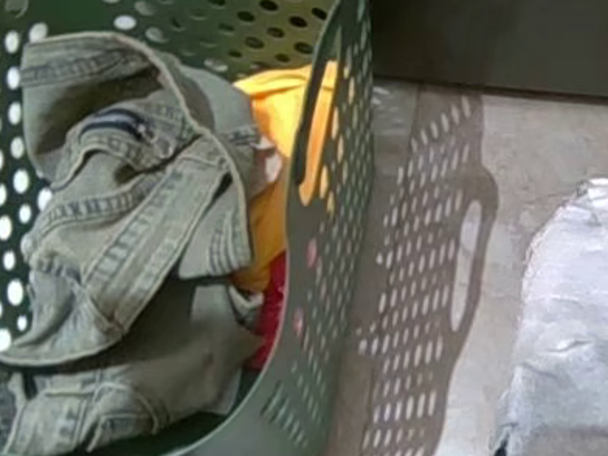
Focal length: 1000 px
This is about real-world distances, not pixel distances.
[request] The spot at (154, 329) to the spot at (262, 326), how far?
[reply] 7.1 centimeters
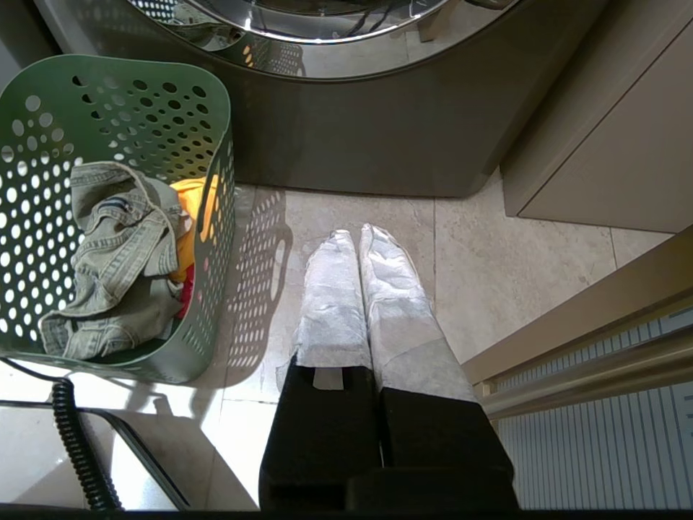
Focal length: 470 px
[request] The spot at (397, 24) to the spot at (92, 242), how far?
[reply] 48.1 centimeters
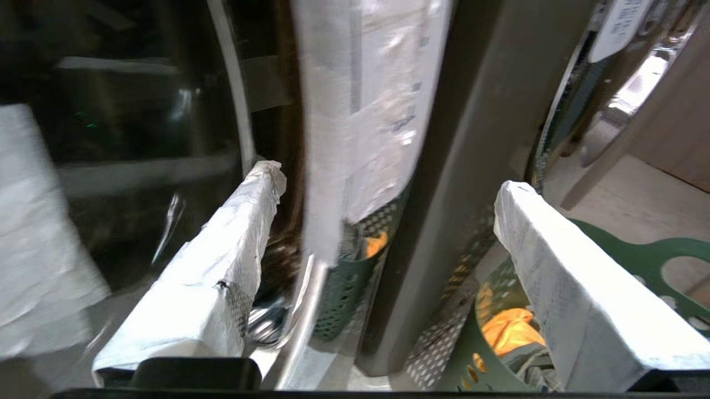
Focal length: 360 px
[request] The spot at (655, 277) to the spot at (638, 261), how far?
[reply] 2.6 centimeters
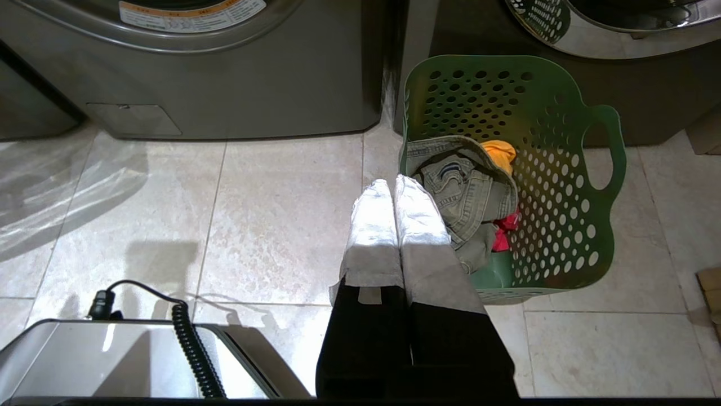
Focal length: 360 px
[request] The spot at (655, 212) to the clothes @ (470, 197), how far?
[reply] 50.2 centimeters
